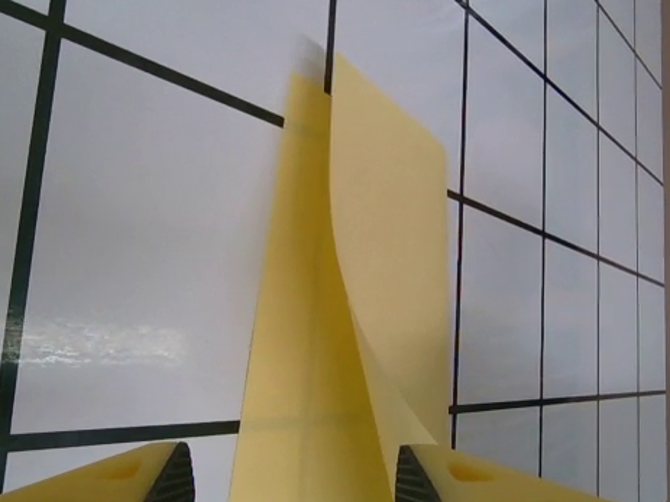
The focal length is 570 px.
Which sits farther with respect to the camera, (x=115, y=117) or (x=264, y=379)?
(x=264, y=379)

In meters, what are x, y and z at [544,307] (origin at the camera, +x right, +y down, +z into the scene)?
(0.125, 0.034, 0.354)

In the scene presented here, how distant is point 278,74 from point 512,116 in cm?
18.5

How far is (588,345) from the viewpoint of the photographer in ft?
1.336

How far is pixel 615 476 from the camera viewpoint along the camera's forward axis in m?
0.438

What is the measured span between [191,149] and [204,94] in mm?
18

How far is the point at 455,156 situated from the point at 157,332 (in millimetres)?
180

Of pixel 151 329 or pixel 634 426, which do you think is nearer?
pixel 151 329

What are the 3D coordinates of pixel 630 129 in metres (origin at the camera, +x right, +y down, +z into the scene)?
(0.253, -0.105, 0.514)

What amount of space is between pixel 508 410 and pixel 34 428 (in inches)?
9.79

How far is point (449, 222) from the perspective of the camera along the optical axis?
0.898ft

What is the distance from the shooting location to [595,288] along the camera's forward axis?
1.398ft

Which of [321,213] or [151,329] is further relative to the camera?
[321,213]

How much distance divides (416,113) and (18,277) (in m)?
0.183

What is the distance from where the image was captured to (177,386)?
0.515ft

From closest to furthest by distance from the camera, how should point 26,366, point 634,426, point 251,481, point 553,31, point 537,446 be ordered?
point 26,366 < point 251,481 < point 537,446 < point 553,31 < point 634,426

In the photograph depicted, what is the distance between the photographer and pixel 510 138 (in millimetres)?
330

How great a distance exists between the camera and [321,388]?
7.93 inches

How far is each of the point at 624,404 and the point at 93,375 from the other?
1.444 ft

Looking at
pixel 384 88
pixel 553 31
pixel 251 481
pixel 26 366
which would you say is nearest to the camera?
pixel 26 366

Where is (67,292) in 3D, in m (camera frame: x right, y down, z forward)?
(-0.066, 0.010, 0.135)

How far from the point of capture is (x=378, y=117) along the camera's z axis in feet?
0.774

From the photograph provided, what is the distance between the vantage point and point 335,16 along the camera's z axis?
0.219m
